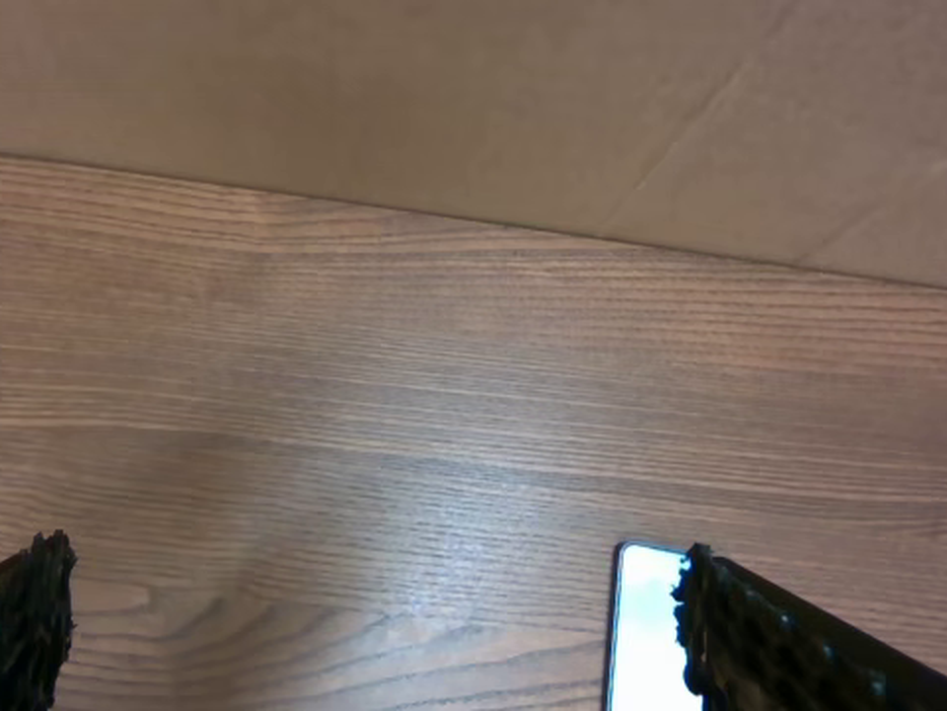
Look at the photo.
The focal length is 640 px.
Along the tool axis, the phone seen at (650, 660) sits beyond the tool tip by 178 millimetres.
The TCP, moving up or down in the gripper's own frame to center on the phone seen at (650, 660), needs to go 242 millimetres down.
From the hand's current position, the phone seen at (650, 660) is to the right.
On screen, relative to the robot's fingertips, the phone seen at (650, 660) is lower.
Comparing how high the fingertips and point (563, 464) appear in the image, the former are lower.
